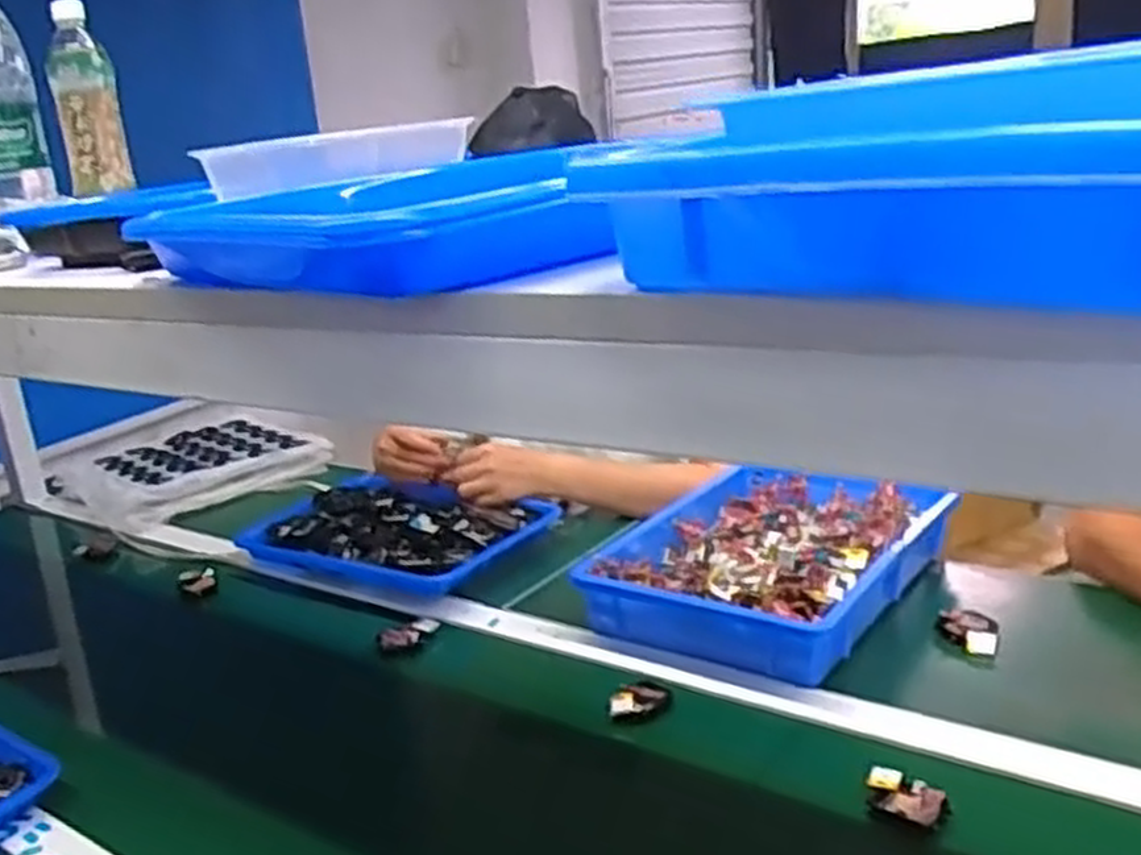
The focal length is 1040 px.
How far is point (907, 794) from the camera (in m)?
0.696
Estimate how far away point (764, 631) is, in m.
0.992
